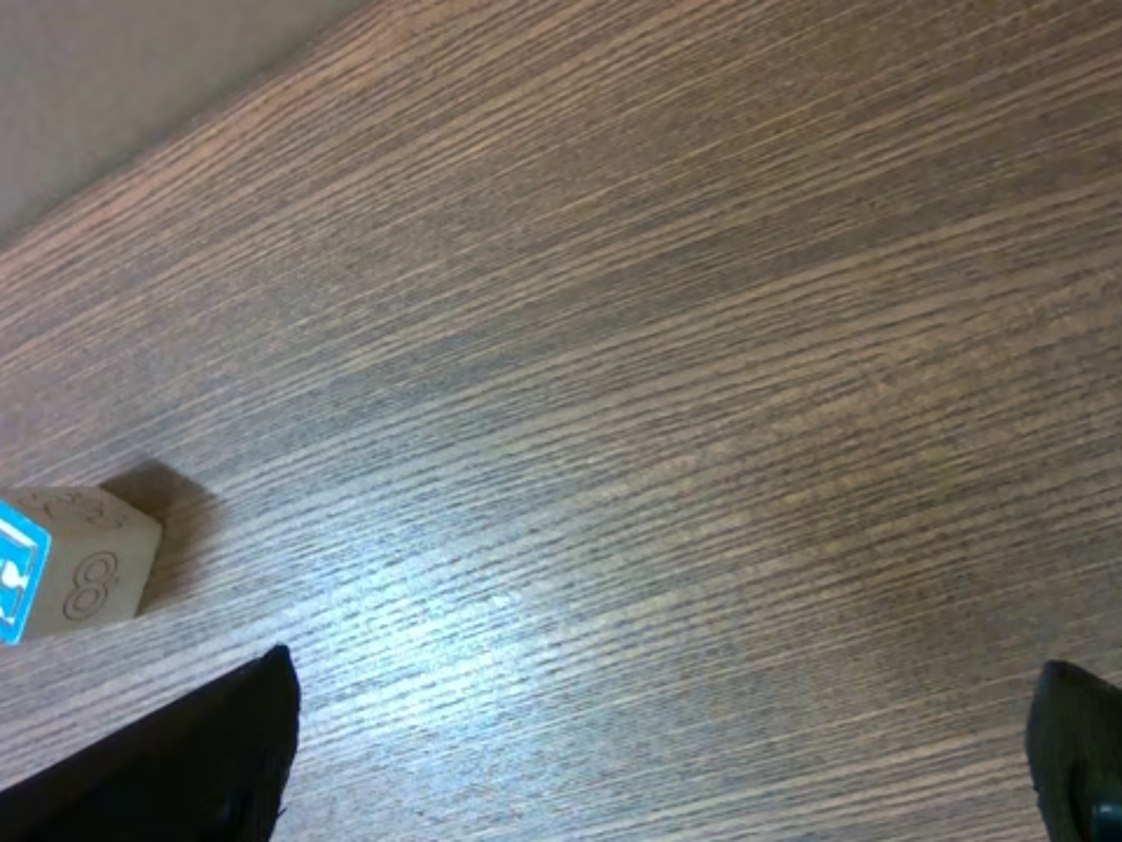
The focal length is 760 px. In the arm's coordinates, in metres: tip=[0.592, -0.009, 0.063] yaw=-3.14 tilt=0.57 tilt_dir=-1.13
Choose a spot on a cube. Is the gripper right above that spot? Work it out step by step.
Cube: pixel (54, 553)
Going straight down, the gripper lands at: (749, 609)
Offset right in the image ≈ -0.161 m
Offset up in the image ≈ 0.009 m
Image right, in the arm's axes = (cos(yaw), sin(yaw)) = (cos(-3.14), sin(-3.14)) = (-1.000, -0.002)
Image up, in the arm's axes = (-sin(yaw), cos(yaw)) = (0.002, -1.000)
Move = offset right × image right + offset up × image up = -0.161 × (-1.000, -0.002) + 0.009 × (0.002, -1.000) = (0.161, -0.009) m
Target = tip + move = (0.592, -0.009) + (0.161, -0.009) = (0.753, -0.018) m
Length of the move = √(0.161² + (-0.009)²) = 0.161 m
Lined up (within 0.02 m)? 0.161 ≥ 0.02, so no
